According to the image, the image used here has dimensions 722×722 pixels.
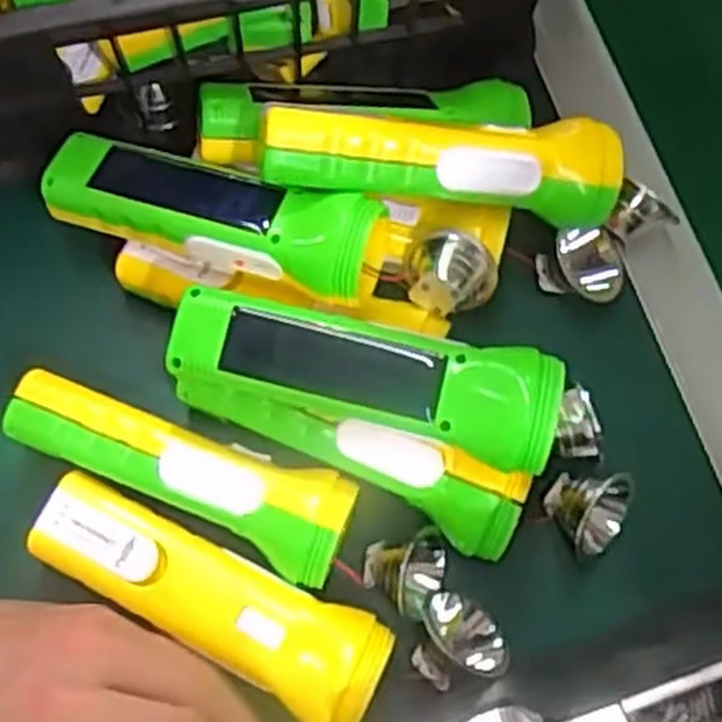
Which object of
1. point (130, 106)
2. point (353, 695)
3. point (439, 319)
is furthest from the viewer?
point (130, 106)

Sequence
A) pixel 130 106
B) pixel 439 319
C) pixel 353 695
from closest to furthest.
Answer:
pixel 353 695 < pixel 439 319 < pixel 130 106

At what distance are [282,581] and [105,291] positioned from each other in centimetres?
18.4

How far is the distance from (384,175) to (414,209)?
0.041 meters

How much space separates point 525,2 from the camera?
0.461 meters

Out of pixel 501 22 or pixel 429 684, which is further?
pixel 501 22

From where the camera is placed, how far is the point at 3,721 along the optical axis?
0.349m

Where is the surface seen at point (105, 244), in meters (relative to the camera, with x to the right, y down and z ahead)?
(-0.138, -0.063, 0.474)

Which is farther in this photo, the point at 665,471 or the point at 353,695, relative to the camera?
the point at 665,471

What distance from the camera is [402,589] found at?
1.355 feet

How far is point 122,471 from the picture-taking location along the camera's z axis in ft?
1.321

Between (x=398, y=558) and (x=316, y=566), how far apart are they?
0.129 feet

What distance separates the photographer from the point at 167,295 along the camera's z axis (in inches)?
17.26

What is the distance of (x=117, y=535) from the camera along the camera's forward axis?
40.0 centimetres

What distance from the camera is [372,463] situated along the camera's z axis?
0.406 meters

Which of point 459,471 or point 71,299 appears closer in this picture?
point 459,471

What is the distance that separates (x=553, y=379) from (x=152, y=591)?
0.633ft

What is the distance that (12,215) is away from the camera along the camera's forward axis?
0.474 m

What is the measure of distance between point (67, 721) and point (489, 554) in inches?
7.30

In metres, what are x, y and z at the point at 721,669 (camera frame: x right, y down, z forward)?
(0.110, 0.094, 0.297)

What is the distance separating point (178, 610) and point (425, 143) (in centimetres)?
23.1

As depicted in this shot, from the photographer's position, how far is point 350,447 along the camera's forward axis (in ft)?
1.334

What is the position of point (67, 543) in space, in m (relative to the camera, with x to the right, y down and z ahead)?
(-0.129, 0.080, 0.396)
